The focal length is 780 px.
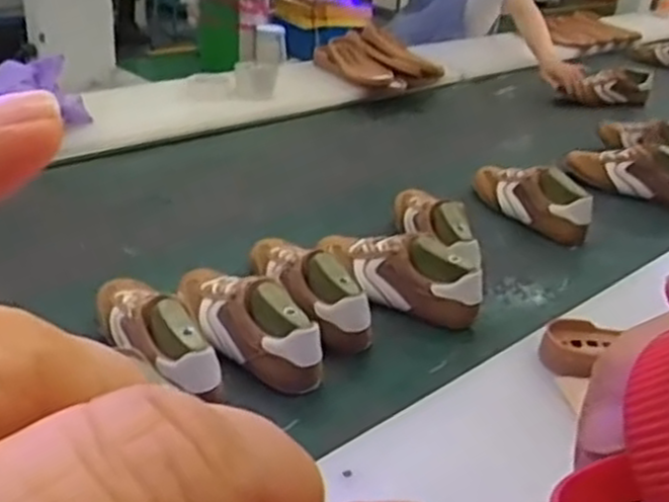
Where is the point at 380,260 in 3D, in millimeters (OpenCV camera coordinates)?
(63, 13, 1078)

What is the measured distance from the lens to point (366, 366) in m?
1.000

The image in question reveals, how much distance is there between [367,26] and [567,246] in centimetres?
108.9

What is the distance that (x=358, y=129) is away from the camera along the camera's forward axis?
1895 mm

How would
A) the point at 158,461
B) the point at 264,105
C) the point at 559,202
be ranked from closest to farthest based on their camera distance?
the point at 158,461 < the point at 559,202 < the point at 264,105

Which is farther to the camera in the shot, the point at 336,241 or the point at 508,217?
the point at 508,217

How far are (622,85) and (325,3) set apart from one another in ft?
2.935

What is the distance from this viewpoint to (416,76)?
6.486ft

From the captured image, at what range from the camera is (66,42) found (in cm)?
164.8

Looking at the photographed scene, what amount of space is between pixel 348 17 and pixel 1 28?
3.095ft

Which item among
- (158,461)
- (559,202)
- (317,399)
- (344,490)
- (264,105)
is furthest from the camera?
(264,105)

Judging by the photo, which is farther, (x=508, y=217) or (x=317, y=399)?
(x=508, y=217)

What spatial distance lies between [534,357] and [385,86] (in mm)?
1184

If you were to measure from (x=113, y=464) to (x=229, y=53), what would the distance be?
2341 millimetres

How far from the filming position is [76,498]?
0.062 metres

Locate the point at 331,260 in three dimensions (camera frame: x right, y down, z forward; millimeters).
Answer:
(-4, 12, 982)

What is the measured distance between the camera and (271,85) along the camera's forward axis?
1.750m

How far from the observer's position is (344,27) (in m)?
2.232

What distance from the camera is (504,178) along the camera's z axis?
1.402 m

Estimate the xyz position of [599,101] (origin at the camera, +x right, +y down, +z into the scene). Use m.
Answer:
(0.736, -0.415, 2.135)

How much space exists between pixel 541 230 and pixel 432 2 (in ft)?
4.867

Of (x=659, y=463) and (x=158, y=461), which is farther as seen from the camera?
(x=659, y=463)

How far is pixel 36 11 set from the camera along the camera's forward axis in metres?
1.618
